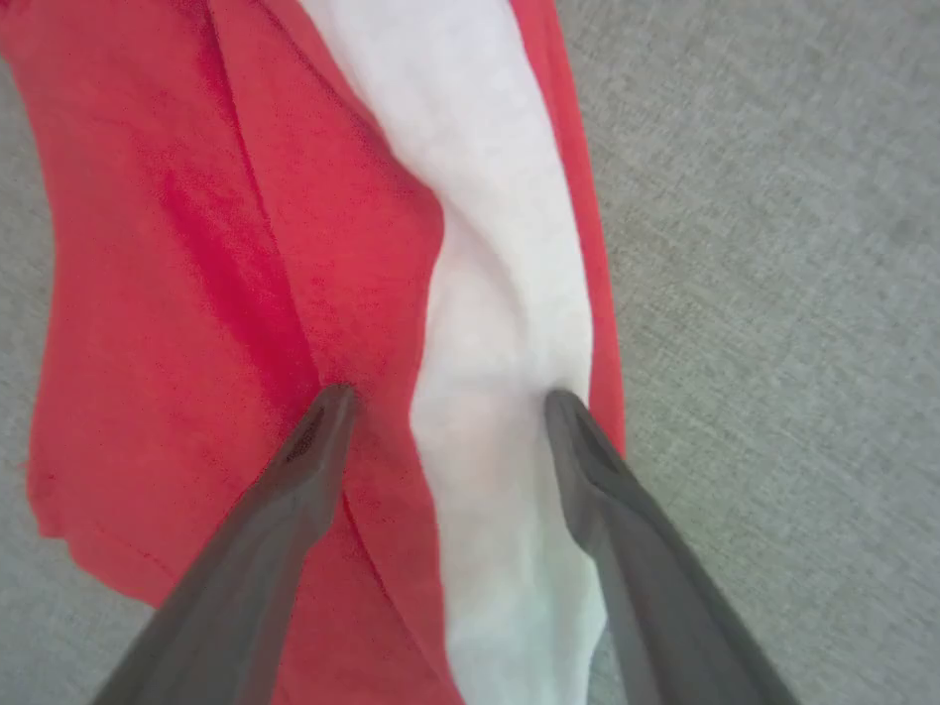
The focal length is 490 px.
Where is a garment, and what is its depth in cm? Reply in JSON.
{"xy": [316, 175], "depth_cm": 9.6}
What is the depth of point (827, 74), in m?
0.095
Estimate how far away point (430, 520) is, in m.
0.104
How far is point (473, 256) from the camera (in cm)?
9.3
